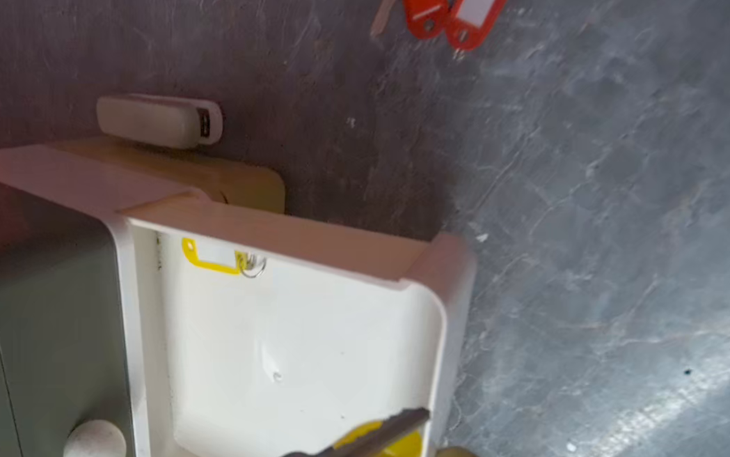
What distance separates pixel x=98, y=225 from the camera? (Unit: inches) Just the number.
8.0
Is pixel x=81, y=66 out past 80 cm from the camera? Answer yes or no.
No
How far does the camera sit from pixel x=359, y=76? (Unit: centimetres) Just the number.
29.7
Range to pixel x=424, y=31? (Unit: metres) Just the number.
0.275
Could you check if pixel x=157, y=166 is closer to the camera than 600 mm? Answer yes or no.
Yes
